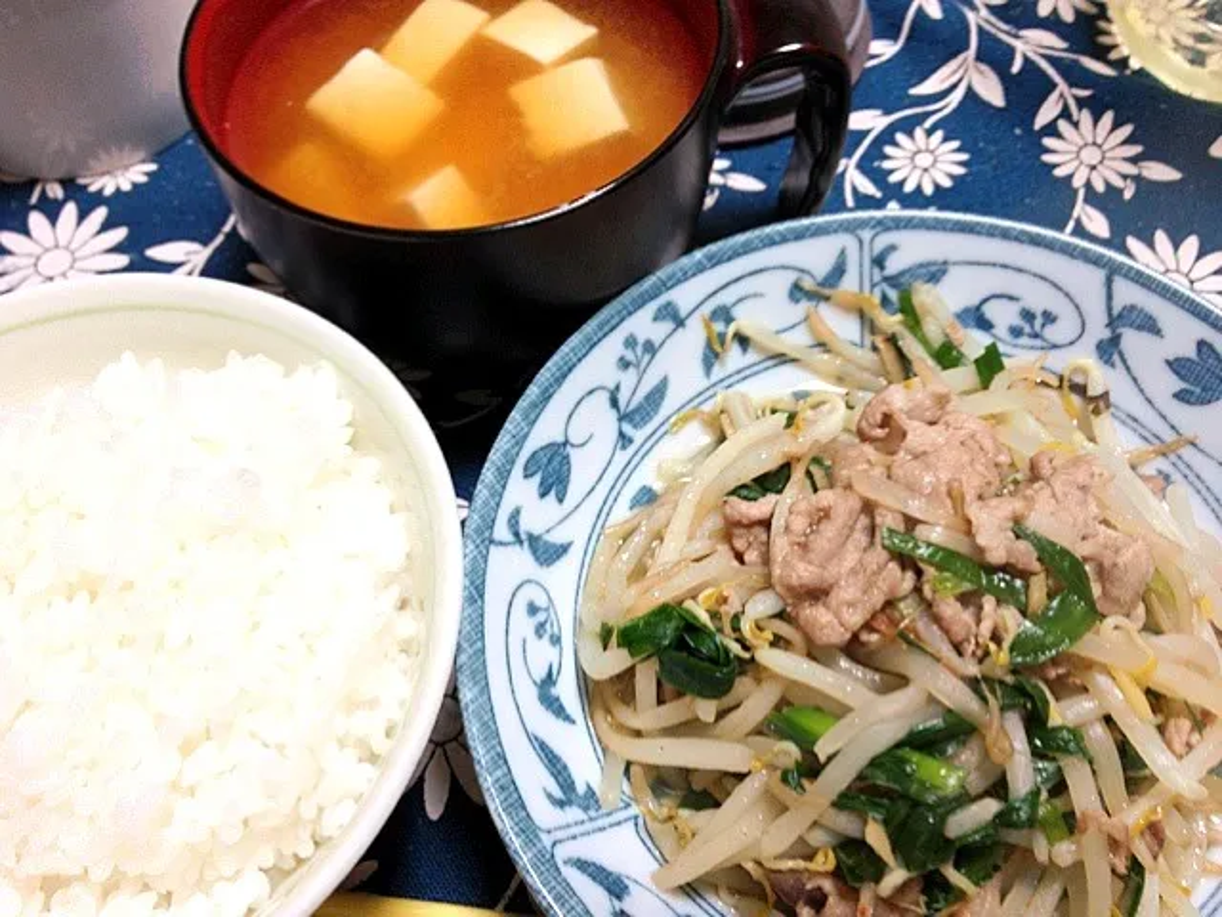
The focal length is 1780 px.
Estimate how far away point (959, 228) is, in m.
0.362
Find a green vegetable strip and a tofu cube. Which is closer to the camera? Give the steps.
Green vegetable strip: pixel (884, 765), depth ≈ 30.6 cm
Tofu cube: pixel (375, 106), depth ≈ 36.1 cm
Depths: 30.6 < 36.1
Answer: green vegetable strip
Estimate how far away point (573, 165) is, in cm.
35.3
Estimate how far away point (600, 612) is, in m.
0.337
